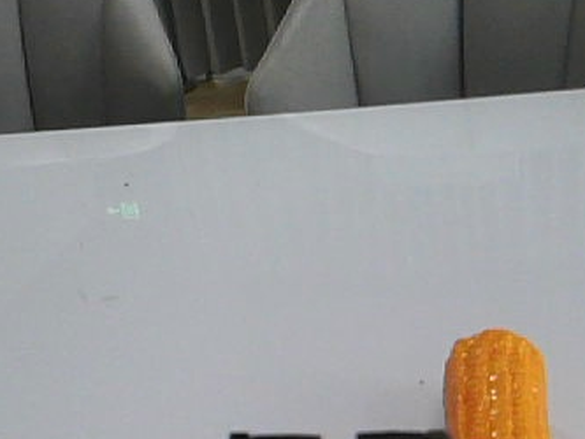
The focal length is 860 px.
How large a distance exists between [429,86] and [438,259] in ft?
1.660

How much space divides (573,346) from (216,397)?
192 millimetres

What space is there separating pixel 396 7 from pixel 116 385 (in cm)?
68.0

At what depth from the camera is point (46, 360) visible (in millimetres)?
515

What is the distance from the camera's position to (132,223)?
69.5 centimetres

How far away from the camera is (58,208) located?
0.745 metres

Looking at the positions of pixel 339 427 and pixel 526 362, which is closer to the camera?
pixel 526 362

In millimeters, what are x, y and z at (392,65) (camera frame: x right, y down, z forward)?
(119, -182, 1033)

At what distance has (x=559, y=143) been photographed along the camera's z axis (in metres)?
0.738

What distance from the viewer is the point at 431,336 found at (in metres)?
0.485

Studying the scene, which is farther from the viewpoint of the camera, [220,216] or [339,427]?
[220,216]

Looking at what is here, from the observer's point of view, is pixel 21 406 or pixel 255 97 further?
pixel 255 97

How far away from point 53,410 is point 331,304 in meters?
0.172

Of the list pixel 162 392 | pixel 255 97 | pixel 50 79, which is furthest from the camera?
pixel 50 79

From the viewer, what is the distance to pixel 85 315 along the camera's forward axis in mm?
562

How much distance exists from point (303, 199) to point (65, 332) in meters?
0.230

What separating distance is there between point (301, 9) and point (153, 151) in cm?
28.5

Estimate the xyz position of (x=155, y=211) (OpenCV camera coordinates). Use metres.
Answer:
(-0.112, -0.006, 0.712)

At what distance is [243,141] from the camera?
0.851 metres

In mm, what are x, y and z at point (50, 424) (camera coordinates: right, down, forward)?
(-127, 108, 456)

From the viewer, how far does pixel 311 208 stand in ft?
2.223

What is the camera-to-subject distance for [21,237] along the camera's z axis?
0.698 m

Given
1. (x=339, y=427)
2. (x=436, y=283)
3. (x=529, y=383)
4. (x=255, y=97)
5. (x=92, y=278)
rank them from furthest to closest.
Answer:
(x=255, y=97)
(x=92, y=278)
(x=436, y=283)
(x=339, y=427)
(x=529, y=383)
